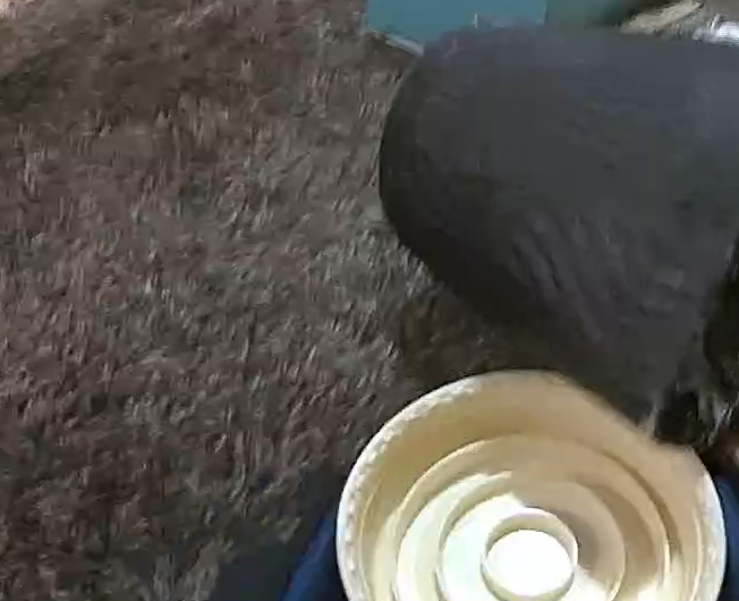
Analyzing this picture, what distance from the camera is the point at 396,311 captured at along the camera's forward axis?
0.502 ft

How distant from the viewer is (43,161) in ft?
0.69

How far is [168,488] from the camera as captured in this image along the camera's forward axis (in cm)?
12.9

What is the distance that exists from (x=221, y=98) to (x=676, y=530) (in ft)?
0.61

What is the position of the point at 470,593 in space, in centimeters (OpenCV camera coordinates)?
(1.4, 4.4, 9.9)

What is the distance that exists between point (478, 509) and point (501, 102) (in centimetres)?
6.7

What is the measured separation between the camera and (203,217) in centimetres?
18.1

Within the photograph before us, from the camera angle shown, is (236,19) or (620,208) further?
(236,19)

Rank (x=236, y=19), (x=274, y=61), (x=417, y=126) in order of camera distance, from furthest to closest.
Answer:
(x=236, y=19) → (x=274, y=61) → (x=417, y=126)

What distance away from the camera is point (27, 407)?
0.476 feet

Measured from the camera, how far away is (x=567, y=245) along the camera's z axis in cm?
10.0

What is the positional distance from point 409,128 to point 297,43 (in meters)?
0.13

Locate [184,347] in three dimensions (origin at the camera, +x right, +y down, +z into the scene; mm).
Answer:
(-42, 10, 153)

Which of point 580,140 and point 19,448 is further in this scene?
point 19,448

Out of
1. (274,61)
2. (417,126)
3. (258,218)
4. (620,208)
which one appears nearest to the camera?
(620,208)

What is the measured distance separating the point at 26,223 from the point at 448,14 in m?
0.14

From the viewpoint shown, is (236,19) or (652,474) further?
(236,19)

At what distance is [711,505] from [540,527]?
0.03 m

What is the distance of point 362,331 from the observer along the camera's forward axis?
5.92 inches

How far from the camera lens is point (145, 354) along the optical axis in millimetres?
152

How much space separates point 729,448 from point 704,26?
171mm

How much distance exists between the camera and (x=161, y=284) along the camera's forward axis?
0.546ft

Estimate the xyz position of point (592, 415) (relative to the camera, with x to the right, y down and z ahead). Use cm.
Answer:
(3.6, 1.9, 10.9)
